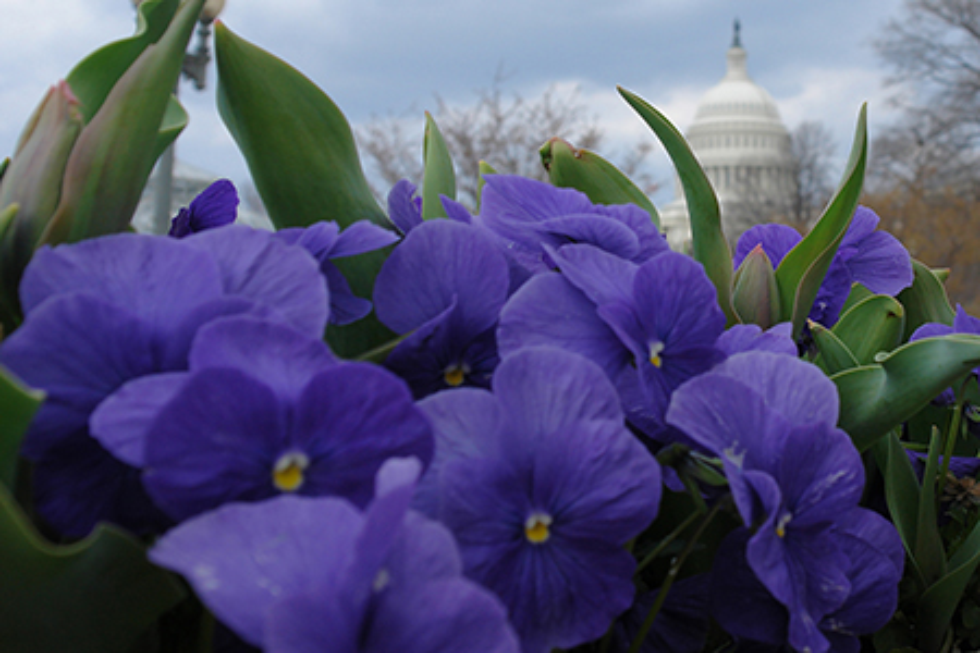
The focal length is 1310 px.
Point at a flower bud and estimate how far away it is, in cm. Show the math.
Pixel: (756, 290)
Edges: (754, 249), (758, 325)
Span in the image = √((758 - 754)² + (325 - 249)²) = 76 px
Actual span ≈ 2.2 cm
Depth = focal length × actual span / span in the image = 1310 × 2.2 / 76 = 37.9 cm
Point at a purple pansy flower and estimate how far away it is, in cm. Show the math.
Pixel: (262, 423)
Edges: (92, 427), (423, 419)
Span in the image = √((423 - 92)² + (427 - 419)²) = 331 px
Actual span ≈ 6.3 cm
Depth = focal length × actual span / span in the image = 1310 × 6.3 / 331 = 24.9 cm
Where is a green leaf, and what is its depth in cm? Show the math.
Pixel: (301, 164)
Edges: (223, 25), (388, 338)
Span in the image = √((388 - 223)² + (338 - 25)²) = 354 px
Actual span ≈ 9.1 cm
Depth = focal length × actual span / span in the image = 1310 × 9.1 / 354 = 33.7 cm
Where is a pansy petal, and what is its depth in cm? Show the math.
Pixel: (260, 556)
Edges: (155, 562), (358, 530)
Span in the image = √((358 - 155)² + (562 - 530)²) = 206 px
Actual span ≈ 3.6 cm
Depth = focal length × actual span / span in the image = 1310 × 3.6 / 206 = 22.9 cm
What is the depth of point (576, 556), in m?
0.267
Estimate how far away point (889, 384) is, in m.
0.320
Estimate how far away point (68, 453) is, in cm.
25.6
